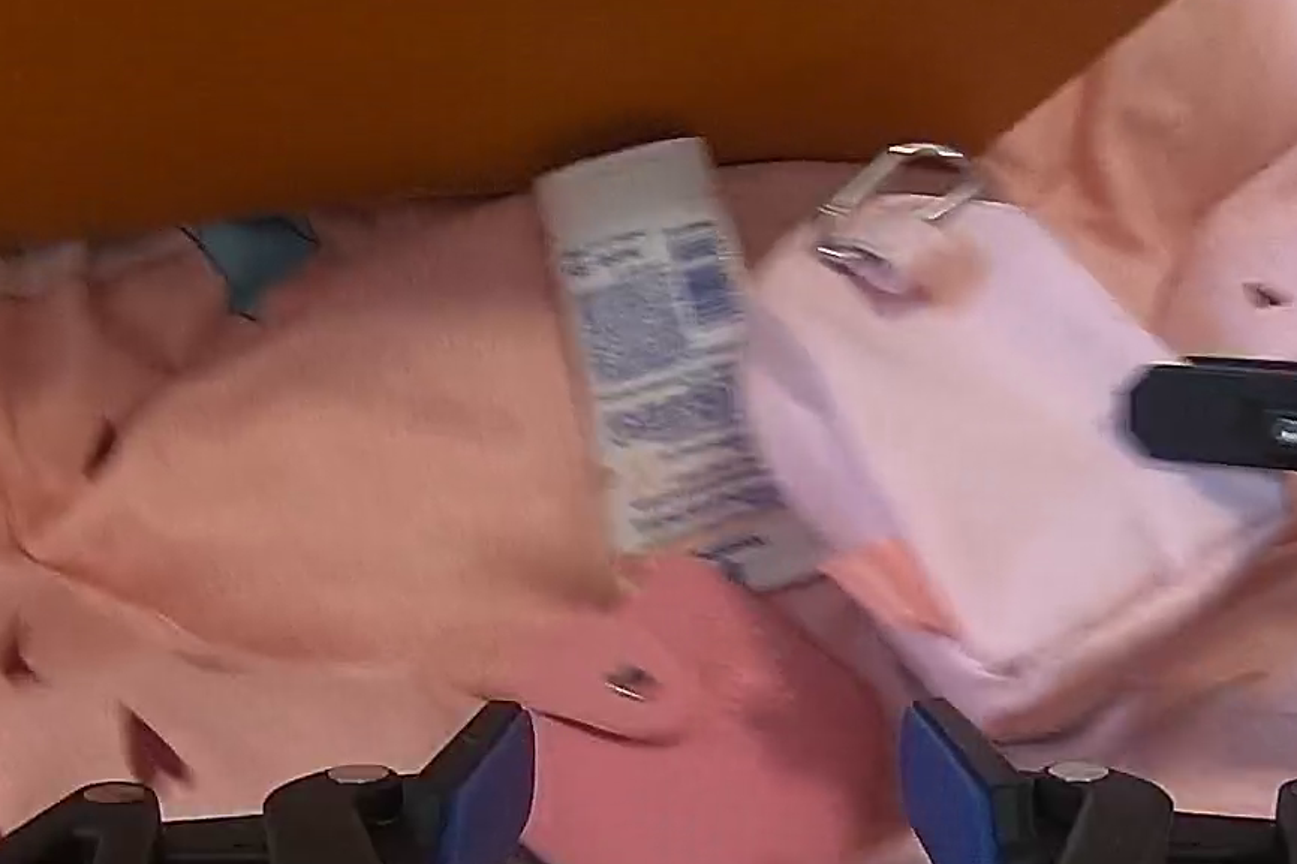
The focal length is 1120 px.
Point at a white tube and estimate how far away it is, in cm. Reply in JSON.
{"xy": [658, 358], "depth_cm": 27.1}
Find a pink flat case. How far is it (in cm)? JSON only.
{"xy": [719, 792], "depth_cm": 24.2}
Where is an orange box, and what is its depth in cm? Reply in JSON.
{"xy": [480, 47], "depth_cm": 21.6}
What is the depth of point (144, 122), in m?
0.20
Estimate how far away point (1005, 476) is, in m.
0.22
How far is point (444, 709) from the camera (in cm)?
23.3
